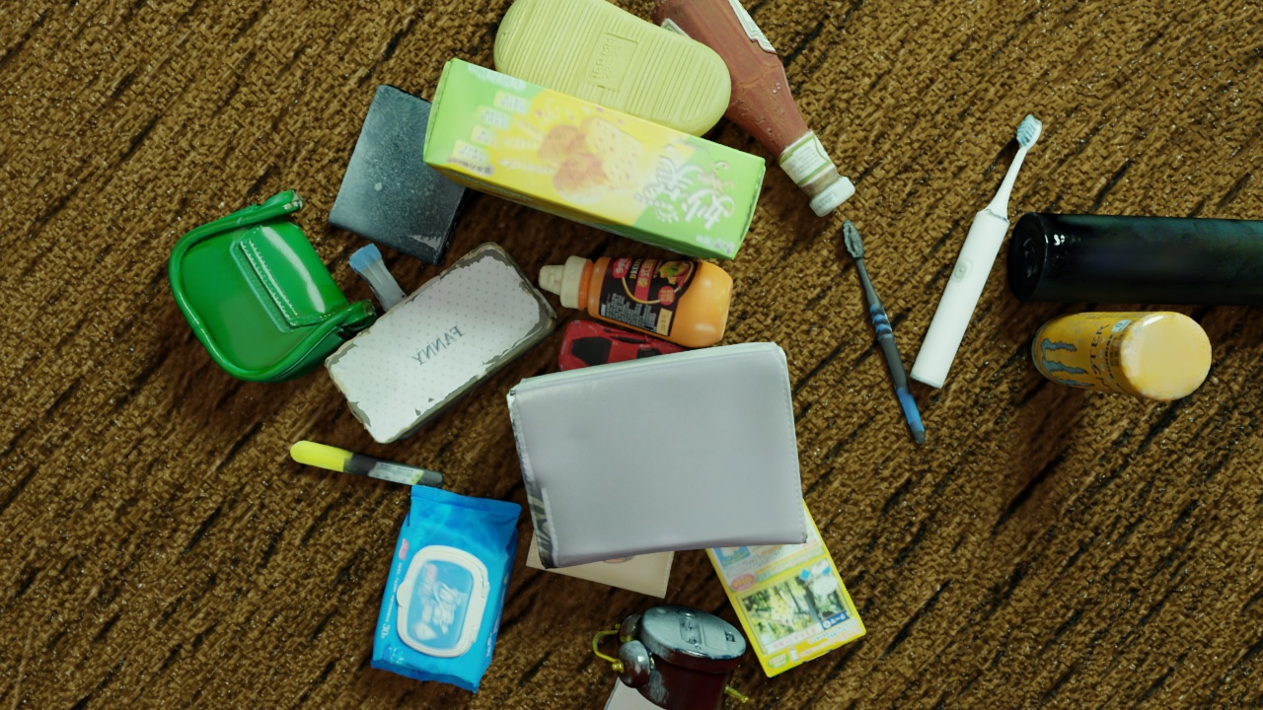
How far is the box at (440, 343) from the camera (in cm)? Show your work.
Edge pixels: (349, 408), (528, 279)
Actual size ≈ 17.1 cm
Size in the image = sqrt((528 - 349)^2 + (408 - 279)^2) = 221 px
Focal length ≈ 910 px
Depth = focal length * actual size / size in the image = 910 * 17.1 / 221 = 70.4 cm
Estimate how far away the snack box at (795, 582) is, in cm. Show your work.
Edge pixels: (712, 548), (773, 677)
Actual size ≈ 11.3 cm
Size in the image = sqrt((773 - 712)^2 + (677 - 548)^2) = 143 px
Depth = focal length * actual size / size in the image = 910 * 11.3 / 143 = 71.9 cm
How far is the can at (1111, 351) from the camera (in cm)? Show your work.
Edge pixels: (1032, 355), (1211, 355)
Actual size ≈ 12.8 cm
Size in the image = 1211 - 1032 = 179 px
Depth = focal length * actual size / size in the image = 910 * 12.8 / 179 = 65.1 cm
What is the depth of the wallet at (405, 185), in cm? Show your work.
Edge pixels: (428, 103), (375, 243)
Actual size ≈ 11.8 cm
Size in the image = sqrt((428 - 375)^2 + (243 - 103)^2) = 150 px
Depth = focal length * actual size / size in the image = 910 * 11.8 / 150 = 71.6 cm
